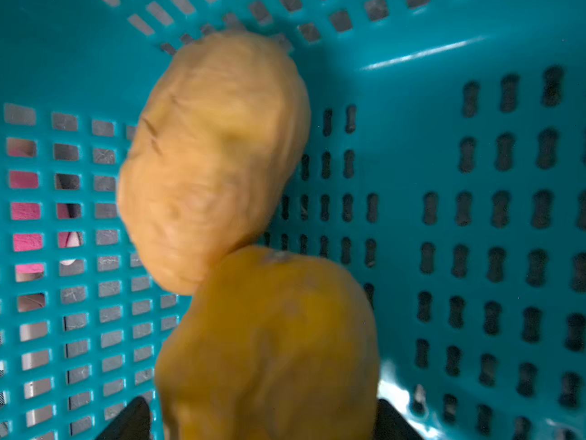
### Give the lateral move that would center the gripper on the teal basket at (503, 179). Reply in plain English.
Roughly 6.6 centimetres to the right.

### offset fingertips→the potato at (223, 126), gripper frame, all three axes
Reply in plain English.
To get to the potato at (223, 126): 1.2 centimetres to the left, 7.6 centimetres up and 2.6 centimetres forward.

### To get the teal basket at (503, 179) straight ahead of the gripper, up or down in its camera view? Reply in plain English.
Move the hand up.

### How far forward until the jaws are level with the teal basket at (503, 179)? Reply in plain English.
The teal basket at (503, 179) is 2.1 centimetres ahead.

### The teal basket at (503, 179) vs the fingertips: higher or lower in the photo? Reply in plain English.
The teal basket at (503, 179) is higher in the photo.

